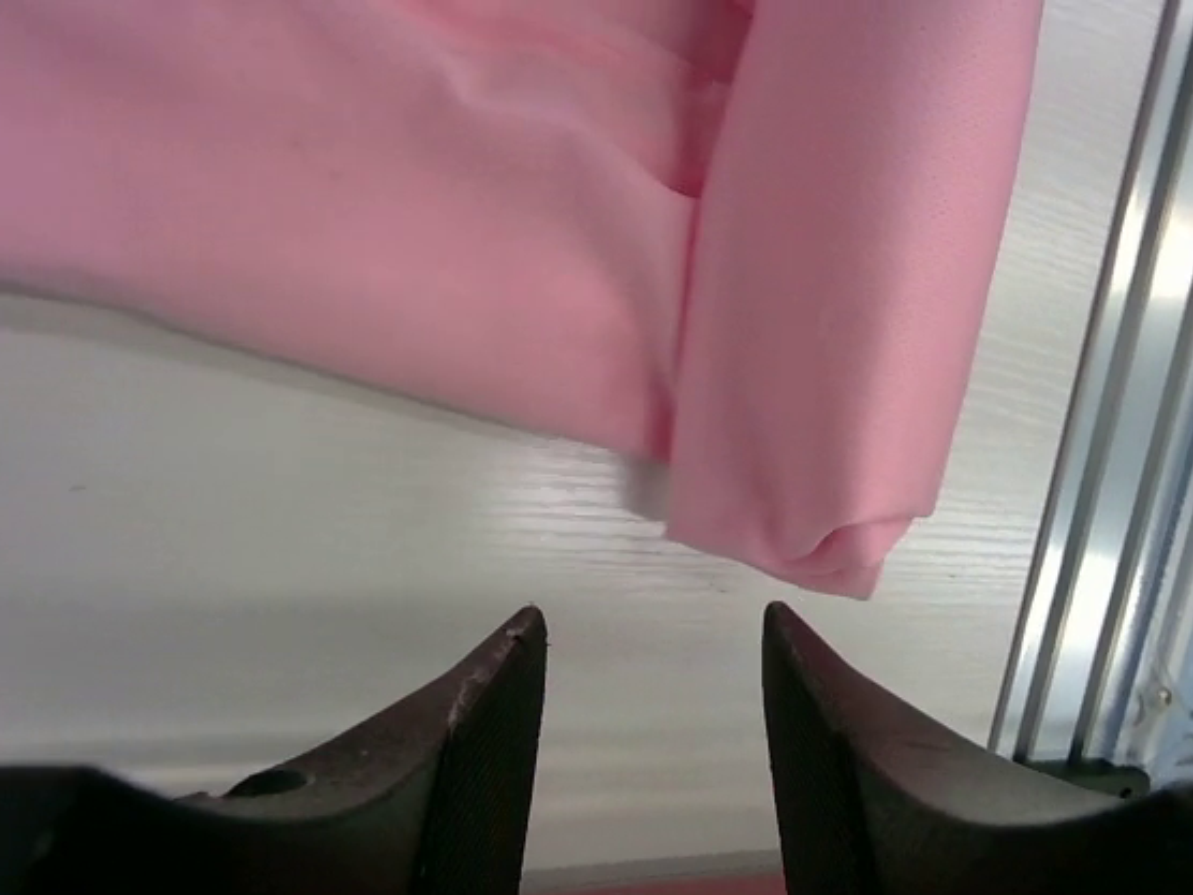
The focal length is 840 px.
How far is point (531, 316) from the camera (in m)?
0.22
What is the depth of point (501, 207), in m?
0.21
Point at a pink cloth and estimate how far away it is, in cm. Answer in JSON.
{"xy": [689, 235], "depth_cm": 21.6}
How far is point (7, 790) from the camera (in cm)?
3.4
